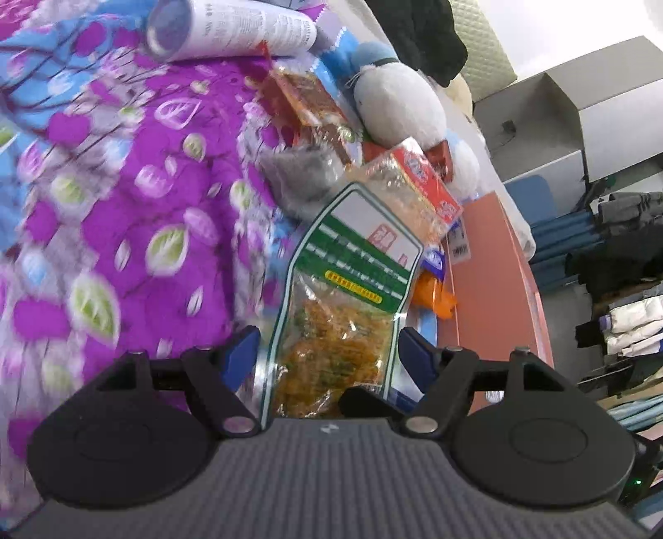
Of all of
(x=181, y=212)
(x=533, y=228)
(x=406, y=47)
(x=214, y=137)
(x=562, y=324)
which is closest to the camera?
(x=181, y=212)

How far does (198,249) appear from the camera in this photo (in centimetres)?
14.1

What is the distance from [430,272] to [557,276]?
2.48 m

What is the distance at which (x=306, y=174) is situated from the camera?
21.3 centimetres

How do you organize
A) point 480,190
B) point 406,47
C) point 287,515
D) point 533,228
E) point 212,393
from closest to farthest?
point 287,515 → point 212,393 → point 406,47 → point 480,190 → point 533,228

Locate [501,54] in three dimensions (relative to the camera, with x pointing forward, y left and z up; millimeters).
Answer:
(1435, -1089, 1318)

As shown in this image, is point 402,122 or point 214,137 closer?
point 214,137

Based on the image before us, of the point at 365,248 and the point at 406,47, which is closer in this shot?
the point at 365,248

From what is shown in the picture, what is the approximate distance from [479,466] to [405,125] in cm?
36.0

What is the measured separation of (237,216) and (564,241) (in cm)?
280.6

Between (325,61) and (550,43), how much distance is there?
2.14m

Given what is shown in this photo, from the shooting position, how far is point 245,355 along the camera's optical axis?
11.3cm

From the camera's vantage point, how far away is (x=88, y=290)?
4.00 inches

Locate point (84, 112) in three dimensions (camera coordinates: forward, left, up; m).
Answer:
(0.104, 0.123, 0.074)

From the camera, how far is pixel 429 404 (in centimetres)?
6.7

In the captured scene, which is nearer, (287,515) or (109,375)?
(287,515)

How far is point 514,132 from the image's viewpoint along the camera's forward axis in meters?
1.91

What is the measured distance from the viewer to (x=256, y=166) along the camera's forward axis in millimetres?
212

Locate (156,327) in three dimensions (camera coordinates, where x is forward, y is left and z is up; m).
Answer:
(0.119, 0.077, -0.029)

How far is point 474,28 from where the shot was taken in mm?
1318

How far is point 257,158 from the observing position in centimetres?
21.5

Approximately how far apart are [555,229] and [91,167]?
291.5 cm

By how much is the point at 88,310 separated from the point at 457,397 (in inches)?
5.43
